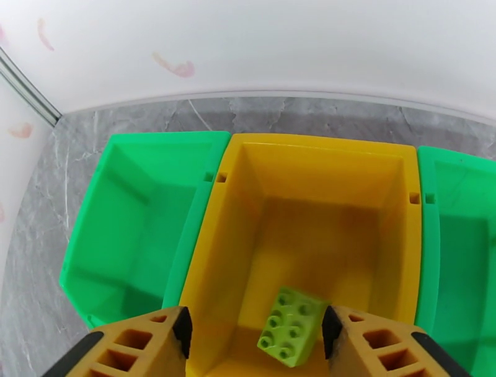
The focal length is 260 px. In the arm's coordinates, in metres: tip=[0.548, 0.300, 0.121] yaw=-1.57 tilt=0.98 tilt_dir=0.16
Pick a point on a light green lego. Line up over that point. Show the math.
Light green lego: at (288, 337)
Where the gripper would land: (285, 316)
Gap right in the image ≈ 0.002 m
Gap up in the image ≈ -0.014 m
Image right, in the arm's axes = (cos(yaw), sin(yaw)) = (cos(-1.57), sin(-1.57)) = (0.001, -1.000)
Image up, in the arm's axes = (-sin(yaw), cos(yaw)) = (1.000, 0.001)
Move = gap right * image right + gap up * image up = 0.002 * (0.001, -1.000) + (-0.014) * (1.000, 0.001) = (-0.014, -0.002) m
Target = tip + move = (0.548, 0.300) + (-0.014, -0.002) = (0.534, 0.298) m
Distance to move = sqrt((-0.014)^2 + (-0.002)^2) = 0.014 m
Lined up before the move (within 0.02 m)? 0.014 < 0.02, so yes
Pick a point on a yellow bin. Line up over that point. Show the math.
Yellow bin: at (314, 215)
Where the gripper would land: (285, 316)
Gap right in the image ≈ 0.024 m
Gap up in the image ≈ 0.080 m
Image right, in the arm's axes = (cos(yaw), sin(yaw)) = (cos(-1.57), sin(-1.57)) = (0.001, -1.000)
Image up, in the arm's axes = (-sin(yaw), cos(yaw)) = (1.000, 0.001)
Move = gap right * image right + gap up * image up = 0.024 * (0.001, -1.000) + 0.080 * (1.000, 0.001) = (0.080, -0.024) m
Target = tip + move = (0.548, 0.300) + (0.080, -0.024) = (0.628, 0.276) m
Distance to move = sqrt(0.080^2 + (-0.024)^2) = 0.084 m
Lined up before the move (within 0.02 m)? 0.084 >= 0.02, so no
